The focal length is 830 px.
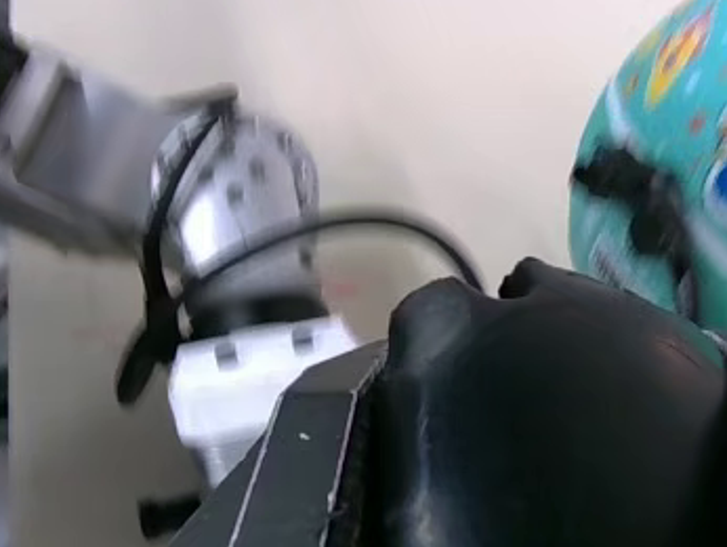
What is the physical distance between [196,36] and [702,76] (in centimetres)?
31.9

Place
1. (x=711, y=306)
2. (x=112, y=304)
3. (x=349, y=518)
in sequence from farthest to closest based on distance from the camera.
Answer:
(x=112, y=304) > (x=711, y=306) > (x=349, y=518)

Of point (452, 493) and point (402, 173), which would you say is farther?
point (402, 173)

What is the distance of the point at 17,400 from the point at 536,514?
307mm

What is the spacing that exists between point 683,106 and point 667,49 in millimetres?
27

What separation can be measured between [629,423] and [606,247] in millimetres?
193

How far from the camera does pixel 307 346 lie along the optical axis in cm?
22.8

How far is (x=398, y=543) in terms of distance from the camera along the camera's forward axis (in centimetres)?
7.0

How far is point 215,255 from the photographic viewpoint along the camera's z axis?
276 millimetres

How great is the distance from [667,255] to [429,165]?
20.0 cm

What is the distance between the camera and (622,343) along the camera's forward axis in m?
0.076

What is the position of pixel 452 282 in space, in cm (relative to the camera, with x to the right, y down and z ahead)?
(0.9, 0.1, 8.3)

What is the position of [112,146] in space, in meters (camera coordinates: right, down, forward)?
(-0.085, -0.044, 0.296)

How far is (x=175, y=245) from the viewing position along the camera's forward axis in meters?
0.285

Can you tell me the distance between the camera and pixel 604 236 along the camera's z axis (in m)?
0.255

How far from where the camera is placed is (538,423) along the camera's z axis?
0.070m

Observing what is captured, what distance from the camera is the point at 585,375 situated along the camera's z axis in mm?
73

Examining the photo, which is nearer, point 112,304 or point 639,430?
point 639,430

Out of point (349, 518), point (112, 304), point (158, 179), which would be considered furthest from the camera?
point (112, 304)

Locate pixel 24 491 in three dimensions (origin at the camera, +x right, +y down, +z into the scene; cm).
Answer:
(-12.2, 7.9, 31.1)

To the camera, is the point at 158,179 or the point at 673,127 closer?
the point at 673,127

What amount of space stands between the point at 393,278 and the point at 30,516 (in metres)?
0.166

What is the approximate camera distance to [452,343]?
76 millimetres
